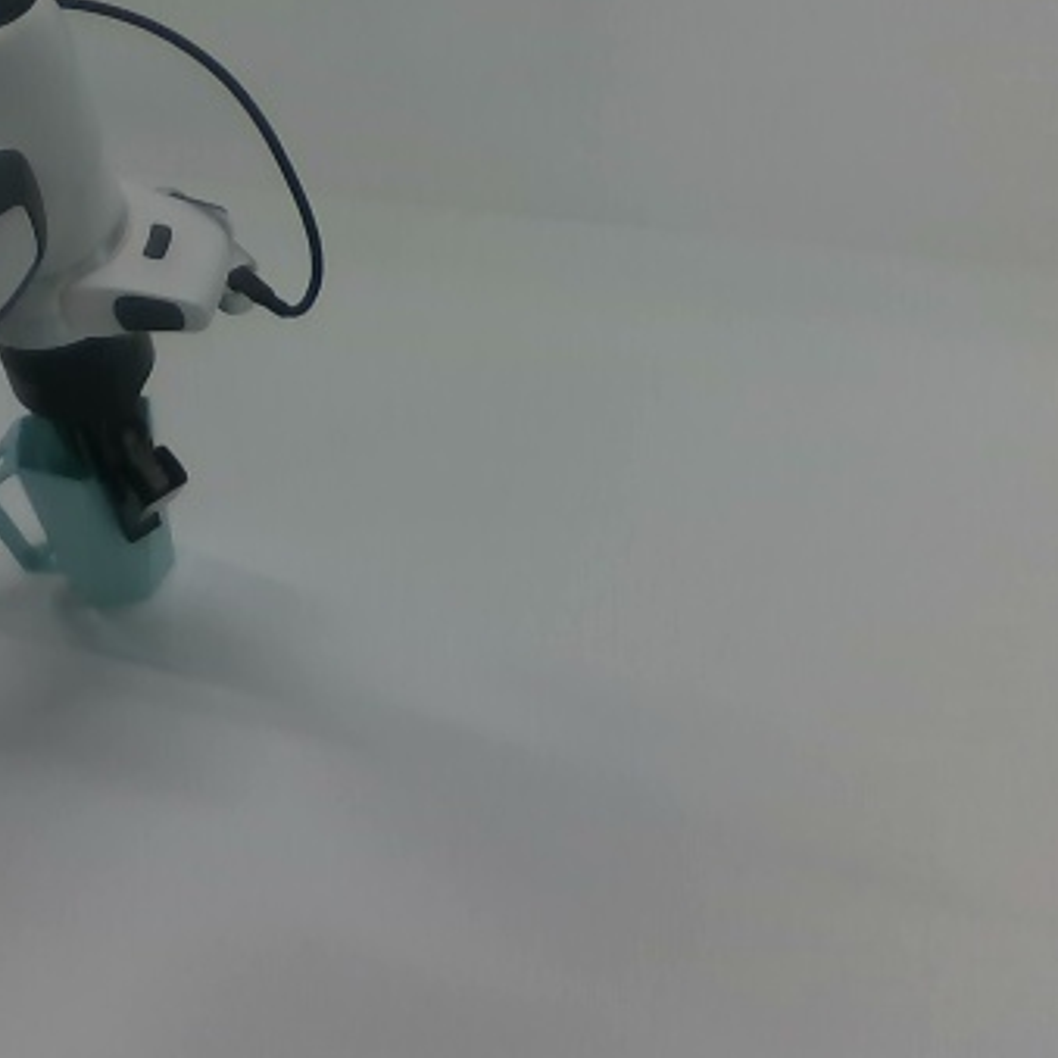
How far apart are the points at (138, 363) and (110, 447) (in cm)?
4.8
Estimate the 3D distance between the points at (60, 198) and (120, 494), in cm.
22.0
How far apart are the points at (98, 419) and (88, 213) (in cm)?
13.1
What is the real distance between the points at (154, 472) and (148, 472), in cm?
0.3
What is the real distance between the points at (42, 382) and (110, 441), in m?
0.05
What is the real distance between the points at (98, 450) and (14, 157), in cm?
22.0
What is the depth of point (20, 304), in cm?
85.1
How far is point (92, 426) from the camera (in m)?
0.95
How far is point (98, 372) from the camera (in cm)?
90.1
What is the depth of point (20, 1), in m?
0.77
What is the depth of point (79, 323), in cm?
86.0
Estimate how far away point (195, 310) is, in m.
0.85
